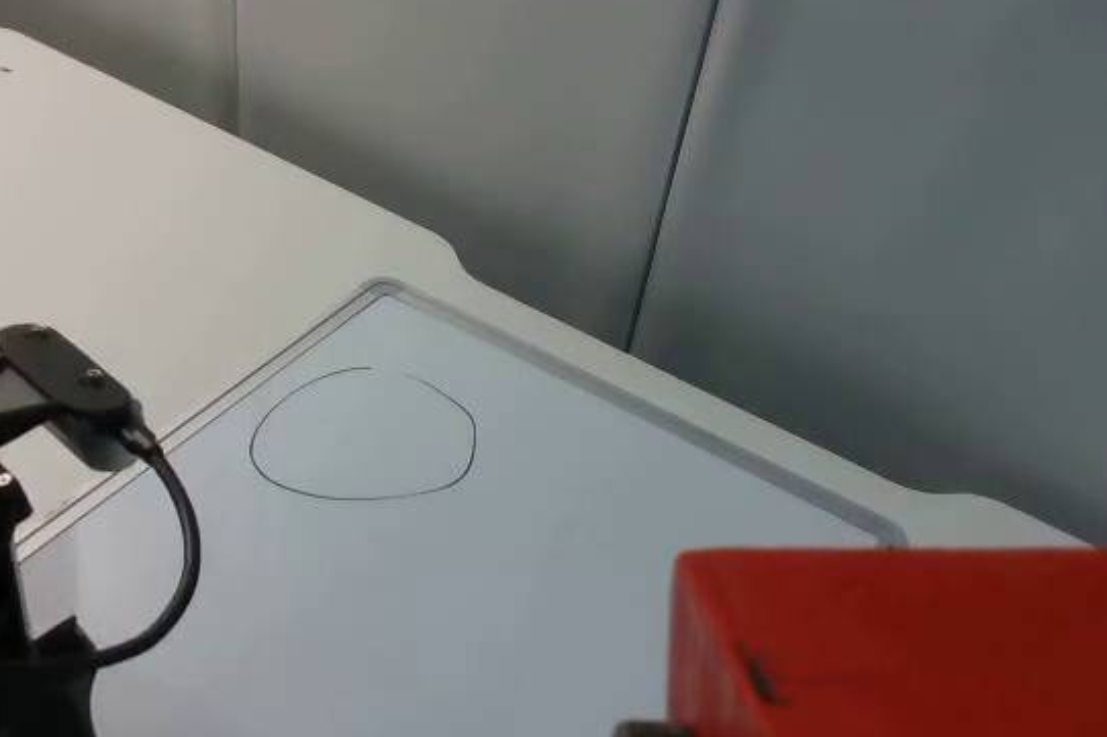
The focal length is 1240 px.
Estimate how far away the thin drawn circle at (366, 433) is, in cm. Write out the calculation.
Physical size ~ 13.4 cm
Edge pixels: (254, 433), (476, 433)
Size in the image = 476 - 254 = 222 px
Distance = focal length * physical size / size in the image = 1240 * 13.4 / 222 = 74.8 cm
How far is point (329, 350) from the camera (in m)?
0.805
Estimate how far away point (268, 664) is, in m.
0.618
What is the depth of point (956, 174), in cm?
72.6
